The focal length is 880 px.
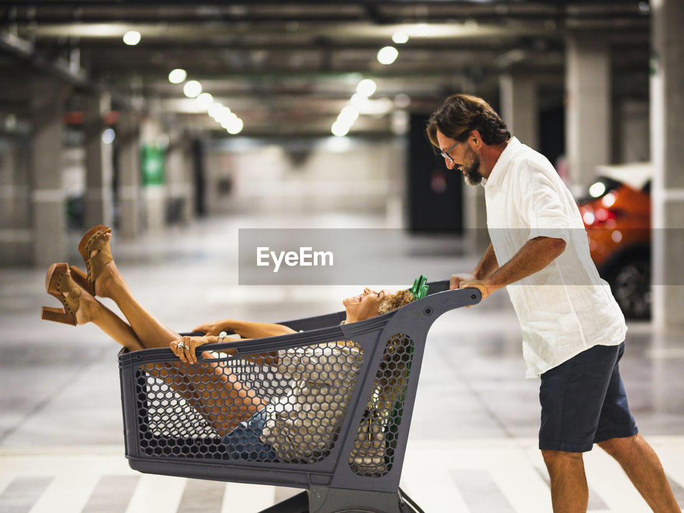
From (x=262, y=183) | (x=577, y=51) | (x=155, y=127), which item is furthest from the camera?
(x=262, y=183)

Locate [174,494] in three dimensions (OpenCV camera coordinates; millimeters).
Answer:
(-831, 1179, 4402)

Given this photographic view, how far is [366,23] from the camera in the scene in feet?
51.0

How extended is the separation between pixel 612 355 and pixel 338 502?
105cm

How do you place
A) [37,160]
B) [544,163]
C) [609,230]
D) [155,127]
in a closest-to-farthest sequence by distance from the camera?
[544,163], [609,230], [37,160], [155,127]

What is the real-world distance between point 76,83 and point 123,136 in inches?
333

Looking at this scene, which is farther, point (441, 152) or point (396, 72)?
point (396, 72)

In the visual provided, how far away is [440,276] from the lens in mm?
15113

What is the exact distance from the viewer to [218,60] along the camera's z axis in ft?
71.2

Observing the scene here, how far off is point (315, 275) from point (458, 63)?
8.76 m

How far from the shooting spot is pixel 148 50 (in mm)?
19062

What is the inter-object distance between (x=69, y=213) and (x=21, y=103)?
6191 mm

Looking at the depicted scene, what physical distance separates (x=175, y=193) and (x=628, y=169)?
31.0m

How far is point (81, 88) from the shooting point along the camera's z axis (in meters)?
23.5

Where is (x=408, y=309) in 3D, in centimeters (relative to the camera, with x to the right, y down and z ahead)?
(21, 16, 274)

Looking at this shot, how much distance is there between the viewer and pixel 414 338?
9.03 feet

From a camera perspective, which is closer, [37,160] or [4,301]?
[4,301]

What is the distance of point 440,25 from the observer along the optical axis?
1563 cm

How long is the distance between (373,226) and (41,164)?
17998 mm

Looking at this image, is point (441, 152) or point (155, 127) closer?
point (441, 152)

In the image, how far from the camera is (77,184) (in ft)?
140

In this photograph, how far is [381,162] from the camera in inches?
2153

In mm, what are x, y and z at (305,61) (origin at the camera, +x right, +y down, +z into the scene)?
(-899, -4769, 21692)
